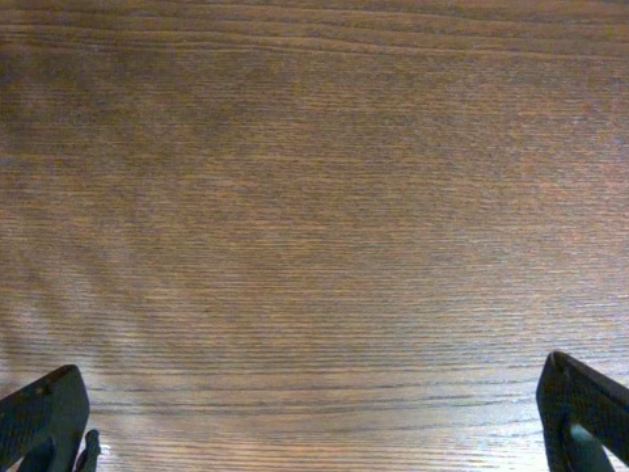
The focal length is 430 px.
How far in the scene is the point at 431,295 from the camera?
0.192 m

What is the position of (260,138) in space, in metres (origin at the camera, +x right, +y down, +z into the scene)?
(-0.024, -0.042, 0.184)

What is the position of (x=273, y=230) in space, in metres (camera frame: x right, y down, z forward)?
(-0.018, -0.003, 0.188)

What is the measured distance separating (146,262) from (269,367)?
73mm

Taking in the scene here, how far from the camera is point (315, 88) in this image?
0.598 ft

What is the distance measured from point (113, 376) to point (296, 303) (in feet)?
0.302

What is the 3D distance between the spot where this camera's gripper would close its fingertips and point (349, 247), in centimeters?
10.0

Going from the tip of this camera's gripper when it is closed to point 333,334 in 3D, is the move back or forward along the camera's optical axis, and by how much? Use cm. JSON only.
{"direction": "forward", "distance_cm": 9.8}

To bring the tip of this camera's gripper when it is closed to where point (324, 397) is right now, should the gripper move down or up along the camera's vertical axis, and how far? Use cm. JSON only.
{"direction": "down", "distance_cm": 4.1}

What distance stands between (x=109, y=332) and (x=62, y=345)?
2.3cm

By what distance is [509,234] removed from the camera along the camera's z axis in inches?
7.48

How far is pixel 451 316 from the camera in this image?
193 millimetres

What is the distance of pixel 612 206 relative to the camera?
19.0 centimetres

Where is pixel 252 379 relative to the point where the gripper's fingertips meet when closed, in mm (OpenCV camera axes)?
(-25, 32, 99)

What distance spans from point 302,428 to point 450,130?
0.150m

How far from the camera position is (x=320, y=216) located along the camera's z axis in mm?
188

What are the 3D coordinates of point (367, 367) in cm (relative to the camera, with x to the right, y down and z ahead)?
(2.4, 6.0, 19.5)

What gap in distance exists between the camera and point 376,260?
190 millimetres

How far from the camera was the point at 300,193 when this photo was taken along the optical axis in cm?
18.7

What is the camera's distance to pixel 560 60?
18.3 centimetres

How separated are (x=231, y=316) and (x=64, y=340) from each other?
0.078 meters

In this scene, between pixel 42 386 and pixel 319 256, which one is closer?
pixel 42 386

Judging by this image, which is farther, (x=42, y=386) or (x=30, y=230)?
(x=30, y=230)

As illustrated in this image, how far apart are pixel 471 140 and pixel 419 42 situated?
0.047 metres
